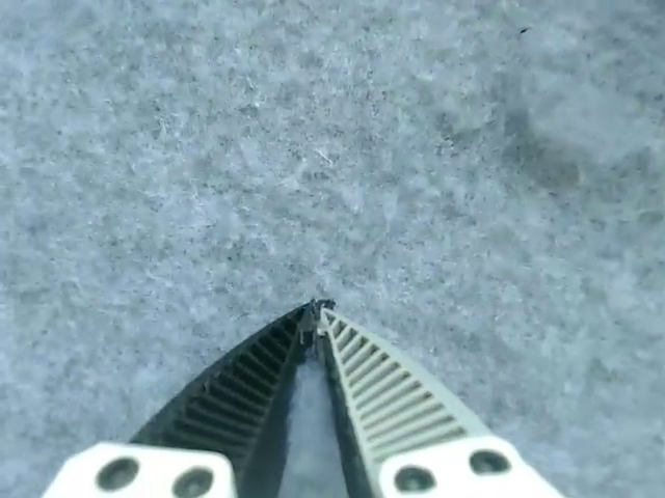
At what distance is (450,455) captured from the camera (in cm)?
7.5

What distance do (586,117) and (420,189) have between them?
1.88 inches

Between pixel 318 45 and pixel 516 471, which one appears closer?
pixel 516 471

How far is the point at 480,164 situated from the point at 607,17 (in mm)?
52

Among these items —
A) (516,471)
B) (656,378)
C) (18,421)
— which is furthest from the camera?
(18,421)

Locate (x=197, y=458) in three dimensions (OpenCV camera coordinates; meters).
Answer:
(-0.021, 0.033, 0.075)

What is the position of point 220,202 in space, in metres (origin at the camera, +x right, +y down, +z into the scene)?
(-0.033, -0.014, 0.138)

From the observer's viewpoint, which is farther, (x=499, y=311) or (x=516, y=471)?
(x=499, y=311)

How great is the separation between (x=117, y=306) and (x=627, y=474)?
0.15 meters

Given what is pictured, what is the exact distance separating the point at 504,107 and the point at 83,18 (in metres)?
0.13

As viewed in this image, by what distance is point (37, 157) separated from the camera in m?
0.15

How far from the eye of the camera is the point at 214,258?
138mm

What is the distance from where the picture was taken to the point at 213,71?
140 millimetres

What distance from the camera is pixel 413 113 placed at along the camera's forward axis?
132 millimetres

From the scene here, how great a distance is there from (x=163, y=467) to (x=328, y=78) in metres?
0.11

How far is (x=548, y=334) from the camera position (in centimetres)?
12.6

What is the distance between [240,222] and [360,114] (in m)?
0.05

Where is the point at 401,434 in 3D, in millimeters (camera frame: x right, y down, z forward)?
(13, 34, 86)

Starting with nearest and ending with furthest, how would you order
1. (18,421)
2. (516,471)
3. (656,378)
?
1. (516,471)
2. (656,378)
3. (18,421)

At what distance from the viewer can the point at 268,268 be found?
13.6 cm

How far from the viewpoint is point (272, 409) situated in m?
0.10

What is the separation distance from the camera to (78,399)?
0.14 metres
